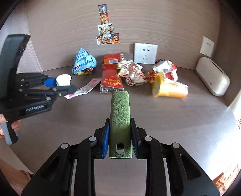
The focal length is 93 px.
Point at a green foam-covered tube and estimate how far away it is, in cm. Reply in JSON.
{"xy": [120, 114], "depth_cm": 11.0}
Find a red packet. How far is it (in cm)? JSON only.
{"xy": [111, 77], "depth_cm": 22.9}
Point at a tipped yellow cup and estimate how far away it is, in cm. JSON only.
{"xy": [169, 87], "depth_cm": 19.4}
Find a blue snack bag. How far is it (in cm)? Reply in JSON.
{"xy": [83, 61], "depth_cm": 26.9}
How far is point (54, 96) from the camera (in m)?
0.115
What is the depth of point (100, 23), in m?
0.234
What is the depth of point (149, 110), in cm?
20.1
